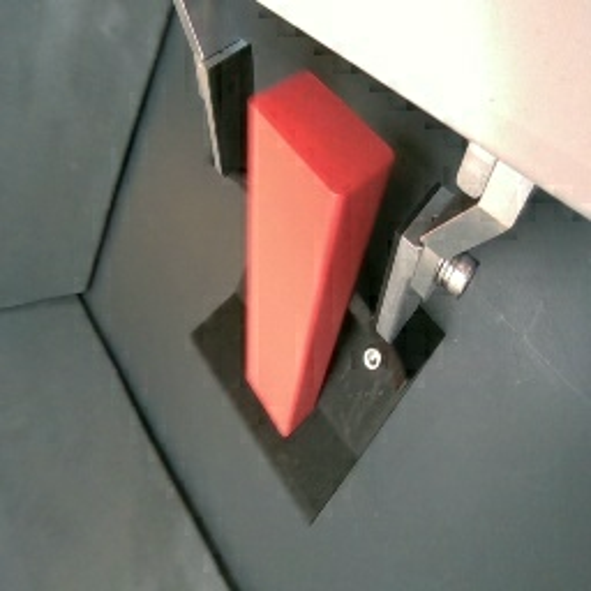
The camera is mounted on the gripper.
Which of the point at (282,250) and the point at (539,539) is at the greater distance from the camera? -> the point at (539,539)
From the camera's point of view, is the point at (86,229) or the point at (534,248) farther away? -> the point at (86,229)
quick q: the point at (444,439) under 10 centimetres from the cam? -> no
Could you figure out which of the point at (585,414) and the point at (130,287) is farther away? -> the point at (130,287)
